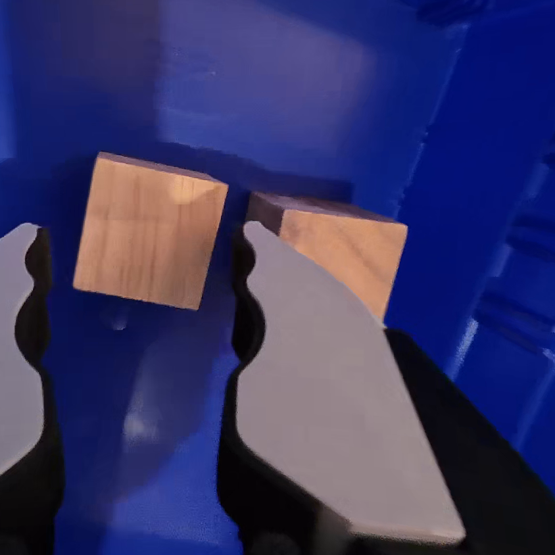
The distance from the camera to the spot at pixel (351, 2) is 18.4 centimetres.
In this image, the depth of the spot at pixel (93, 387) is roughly 19.6 centimetres.
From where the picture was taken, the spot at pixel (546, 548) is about 7.2 centimetres away.
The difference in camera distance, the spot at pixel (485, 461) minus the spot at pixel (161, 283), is -7.0 centimetres.
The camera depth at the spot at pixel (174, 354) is 20.3 centimetres.
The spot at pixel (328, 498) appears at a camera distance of 7.0 centimetres.
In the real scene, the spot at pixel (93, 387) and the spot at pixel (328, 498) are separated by 15.0 centimetres, point to point.
